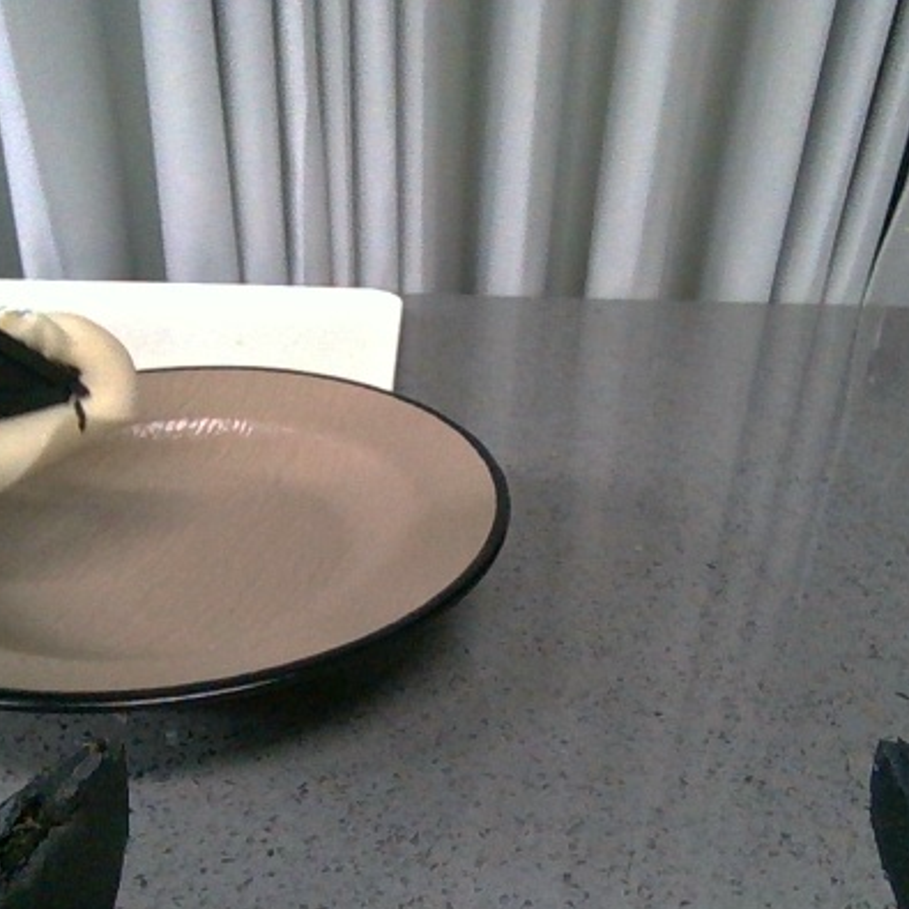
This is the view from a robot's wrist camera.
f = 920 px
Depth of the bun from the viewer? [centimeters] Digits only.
28.4
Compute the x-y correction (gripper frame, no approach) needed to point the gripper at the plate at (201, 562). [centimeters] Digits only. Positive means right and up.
(-8.1, -9.4)
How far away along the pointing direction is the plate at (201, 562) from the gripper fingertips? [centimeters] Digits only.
20.5
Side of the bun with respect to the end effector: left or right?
left
